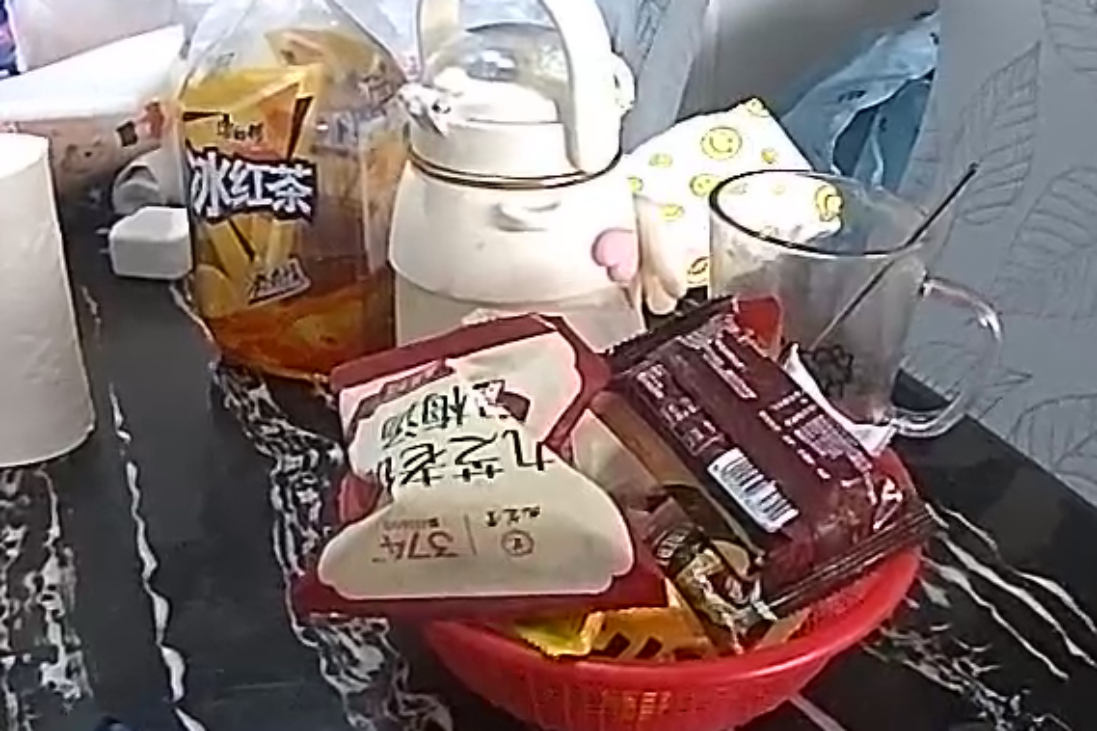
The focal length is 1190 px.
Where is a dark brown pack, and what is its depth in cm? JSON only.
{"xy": [764, 444], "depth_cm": 33.1}
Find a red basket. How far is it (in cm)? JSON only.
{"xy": [735, 679], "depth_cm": 29.3}
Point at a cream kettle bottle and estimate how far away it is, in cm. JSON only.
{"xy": [517, 161], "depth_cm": 41.4}
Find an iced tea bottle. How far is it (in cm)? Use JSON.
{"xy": [274, 191], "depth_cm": 48.5}
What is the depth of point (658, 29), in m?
0.753
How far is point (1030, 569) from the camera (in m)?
0.419
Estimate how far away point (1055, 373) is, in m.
0.694
